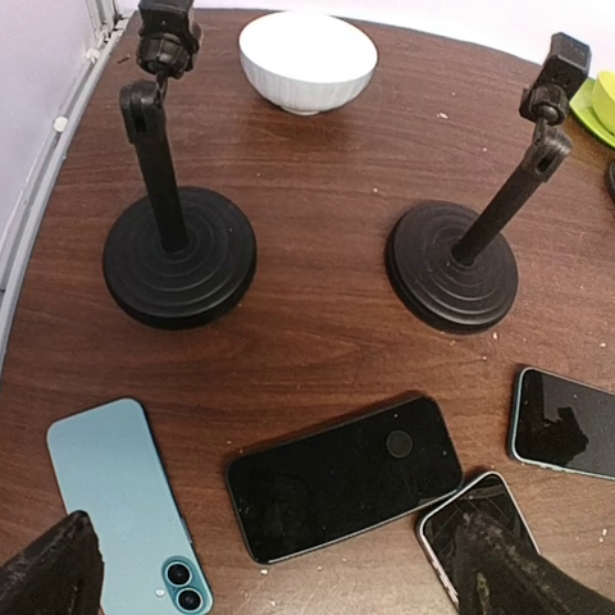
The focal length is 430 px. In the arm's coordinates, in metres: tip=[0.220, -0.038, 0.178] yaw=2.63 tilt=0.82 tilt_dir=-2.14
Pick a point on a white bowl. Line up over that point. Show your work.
White bowl: at (309, 63)
Going straight down, the gripper lands at: (260, 511)
Error right in the image ≈ 0.036 m
Error up in the image ≈ 0.370 m
Image right, in the arm's axes = (cos(yaw), sin(yaw)) = (cos(2.63), sin(2.63)) = (-0.872, 0.490)
Image up, in the arm's axes = (-sin(yaw), cos(yaw)) = (-0.490, -0.872)
Move = error right × image right + error up × image up = 0.036 × (-0.872, 0.490) + 0.370 × (-0.490, -0.872) = (-0.213, -0.305) m
Target = tip + move = (0.220, -0.038) + (-0.213, -0.305) = (0.007, -0.343) m
Distance to move = √((-0.213)² + (-0.305)²) = 0.372 m
Lined up already (within 0.02 m)? 0.372 ≥ 0.02, so no
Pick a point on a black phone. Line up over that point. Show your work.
Black phone: at (572, 426)
Going straight down, the gripper lands at: (260, 511)
Error right in the image ≈ 0.237 m
Error up in the image ≈ 0.045 m
Image right, in the arm's axes = (cos(yaw), sin(yaw)) = (cos(2.63), sin(2.63)) = (-0.872, 0.490)
Image up, in the arm's axes = (-sin(yaw), cos(yaw)) = (-0.490, -0.872)
Move = error right × image right + error up × image up = 0.237 × (-0.872, 0.490) + 0.045 × (-0.490, -0.872) = (-0.229, 0.077) m
Target = tip + move = (0.220, -0.038) + (-0.229, 0.077) = (-0.009, 0.039) m
Distance to move = √((-0.229)² + 0.077²) = 0.242 m
Lined up already (within 0.02 m)? 0.242 ≥ 0.02, so no
